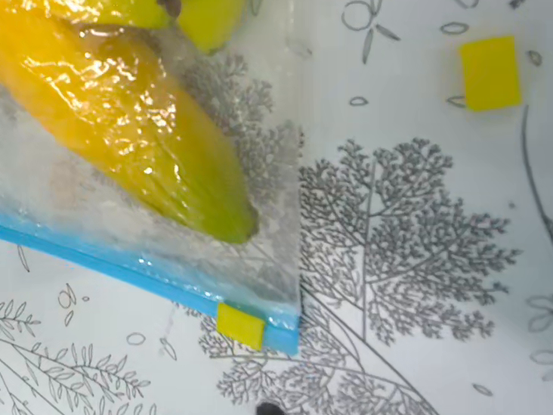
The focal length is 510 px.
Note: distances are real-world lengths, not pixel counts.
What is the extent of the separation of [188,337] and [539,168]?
0.328 feet

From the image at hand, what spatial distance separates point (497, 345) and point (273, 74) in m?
0.079

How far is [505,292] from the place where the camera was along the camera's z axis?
0.464 feet

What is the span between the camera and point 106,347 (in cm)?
17.6

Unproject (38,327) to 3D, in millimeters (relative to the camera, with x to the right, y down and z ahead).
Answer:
(-89, 44, 183)

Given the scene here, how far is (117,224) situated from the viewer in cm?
16.2

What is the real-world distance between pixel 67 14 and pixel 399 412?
12.6 cm

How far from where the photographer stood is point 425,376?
0.495 ft

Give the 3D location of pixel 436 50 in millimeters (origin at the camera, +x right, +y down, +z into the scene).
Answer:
(34, -34, 131)

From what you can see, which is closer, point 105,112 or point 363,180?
point 105,112

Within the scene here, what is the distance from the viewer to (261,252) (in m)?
0.153

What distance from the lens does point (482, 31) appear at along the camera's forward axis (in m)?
0.128

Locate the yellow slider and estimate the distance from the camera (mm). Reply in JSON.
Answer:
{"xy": [241, 326], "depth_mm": 150}

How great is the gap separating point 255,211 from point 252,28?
0.155 ft

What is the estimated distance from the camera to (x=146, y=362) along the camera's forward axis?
0.172 metres

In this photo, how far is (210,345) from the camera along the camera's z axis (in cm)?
16.5

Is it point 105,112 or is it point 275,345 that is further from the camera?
point 275,345
